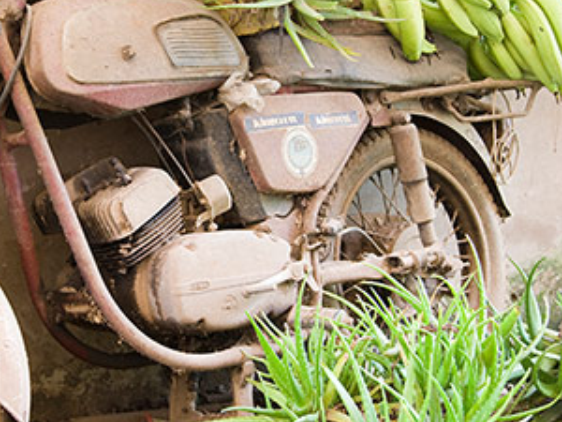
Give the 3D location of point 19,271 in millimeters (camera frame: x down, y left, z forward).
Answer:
(175, 759, 3227)

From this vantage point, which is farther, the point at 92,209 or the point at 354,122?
the point at 354,122

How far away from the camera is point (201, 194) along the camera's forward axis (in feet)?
9.90

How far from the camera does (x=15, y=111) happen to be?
2.78 metres

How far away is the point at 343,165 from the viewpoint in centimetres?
337

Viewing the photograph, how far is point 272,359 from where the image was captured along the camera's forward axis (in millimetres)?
2733

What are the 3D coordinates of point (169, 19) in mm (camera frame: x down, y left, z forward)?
(-496, 289, 2879)

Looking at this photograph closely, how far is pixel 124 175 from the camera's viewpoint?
113 inches

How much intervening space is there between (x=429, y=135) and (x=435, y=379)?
1303 mm

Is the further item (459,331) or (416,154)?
(416,154)

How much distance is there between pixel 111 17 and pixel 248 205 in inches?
26.4

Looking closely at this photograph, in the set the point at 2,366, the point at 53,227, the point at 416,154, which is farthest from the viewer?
the point at 416,154

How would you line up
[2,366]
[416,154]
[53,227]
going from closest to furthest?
1. [2,366]
2. [53,227]
3. [416,154]

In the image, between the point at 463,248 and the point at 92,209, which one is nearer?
the point at 92,209

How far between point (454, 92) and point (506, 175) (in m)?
0.61

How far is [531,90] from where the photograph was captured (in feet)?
13.8

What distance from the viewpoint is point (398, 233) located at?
3604 mm

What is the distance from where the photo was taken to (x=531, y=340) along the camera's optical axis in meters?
3.38

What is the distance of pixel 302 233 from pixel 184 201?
1.27 ft

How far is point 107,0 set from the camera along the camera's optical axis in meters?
2.78

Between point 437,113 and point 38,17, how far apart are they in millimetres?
1555

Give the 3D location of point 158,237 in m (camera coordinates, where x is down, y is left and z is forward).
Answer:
(0.07, 0.32, 2.88)

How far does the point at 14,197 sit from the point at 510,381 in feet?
5.12
